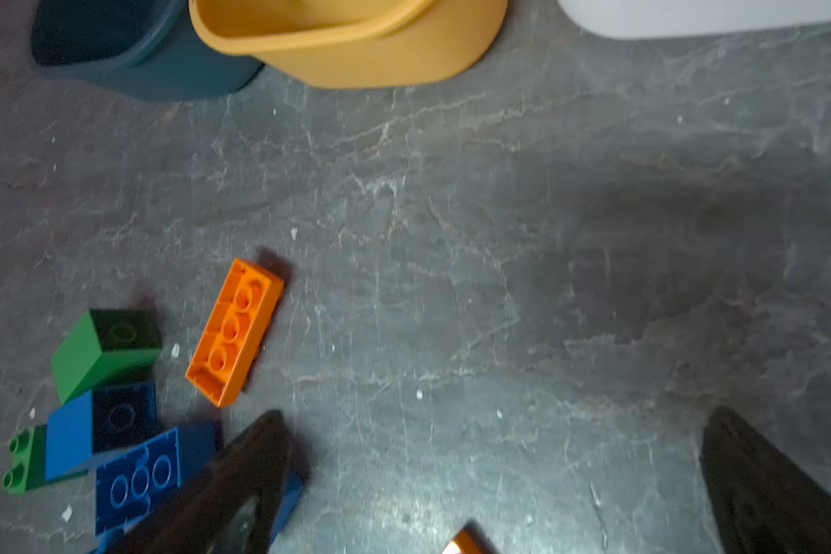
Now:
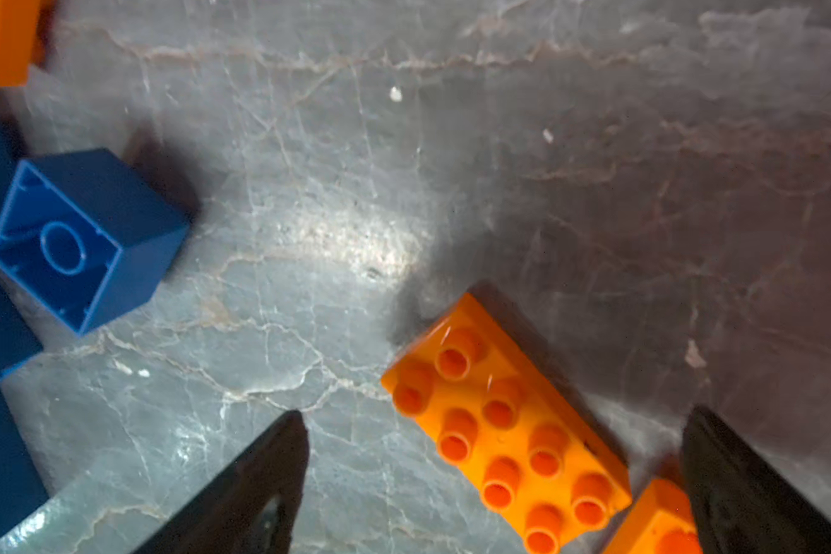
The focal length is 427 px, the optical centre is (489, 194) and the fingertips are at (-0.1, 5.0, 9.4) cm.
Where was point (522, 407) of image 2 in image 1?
out of view
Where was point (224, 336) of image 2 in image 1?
out of view
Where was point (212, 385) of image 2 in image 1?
out of view
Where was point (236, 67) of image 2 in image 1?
[340, 384]
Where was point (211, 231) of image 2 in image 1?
[314, 491]
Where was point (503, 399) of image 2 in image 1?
out of view
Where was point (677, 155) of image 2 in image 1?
[569, 422]
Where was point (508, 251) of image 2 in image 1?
[485, 495]
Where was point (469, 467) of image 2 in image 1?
out of view
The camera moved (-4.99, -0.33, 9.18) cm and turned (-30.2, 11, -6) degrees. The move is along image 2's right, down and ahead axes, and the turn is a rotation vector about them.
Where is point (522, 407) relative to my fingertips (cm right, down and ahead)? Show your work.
Same point in image 1: out of view, so can't triangulate
Estimated depth ≈ 10.7 cm
Right of the camera ≈ 0.8 cm
Down from the camera ≈ 5.0 cm
Offset = (right, down, depth) - fingertips = (0.8, 5.0, 10.7) - (-0.1, 5.0, 9.4) = (0.9, 0.0, 1.3) cm
Between the fingers? maybe
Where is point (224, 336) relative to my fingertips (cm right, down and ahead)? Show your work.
Same point in image 1: out of view, so can't triangulate
Estimated depth ≈ 13.2 cm
Right of the camera ≈ -8.2 cm
Down from the camera ≈ 4.1 cm
Offset = (right, down, depth) - fingertips = (-8.2, 4.1, 13.2) - (-0.1, 5.0, 9.4) = (-8.1, -0.9, 3.8) cm
Between the fingers? no
